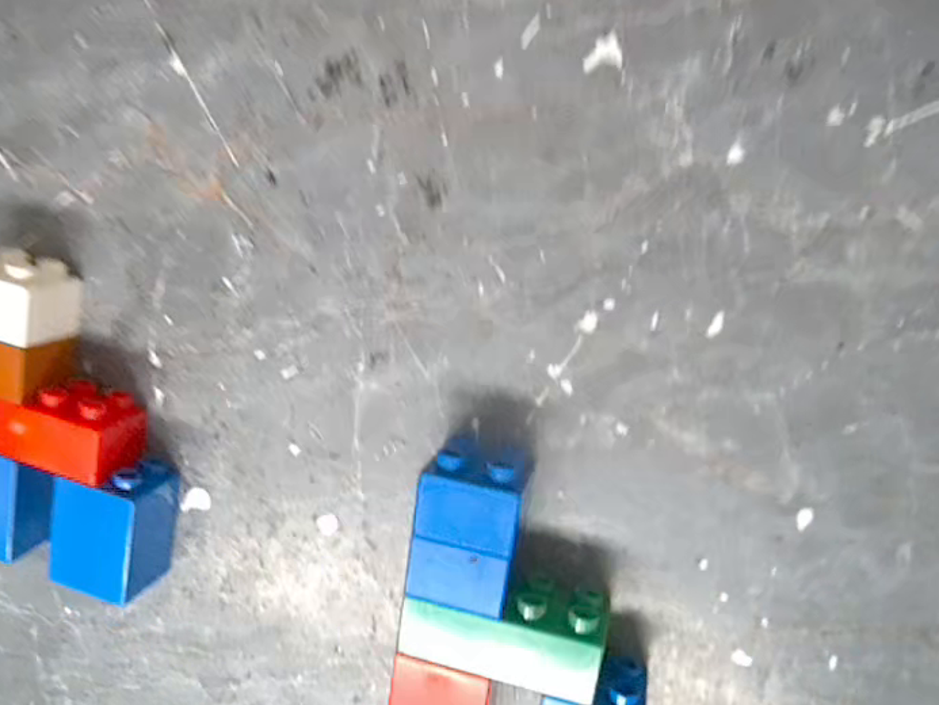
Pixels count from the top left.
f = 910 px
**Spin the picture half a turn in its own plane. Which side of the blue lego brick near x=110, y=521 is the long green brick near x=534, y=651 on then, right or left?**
left

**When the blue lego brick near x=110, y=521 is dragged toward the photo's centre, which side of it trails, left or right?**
left

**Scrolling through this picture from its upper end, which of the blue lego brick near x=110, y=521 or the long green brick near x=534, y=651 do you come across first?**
the blue lego brick

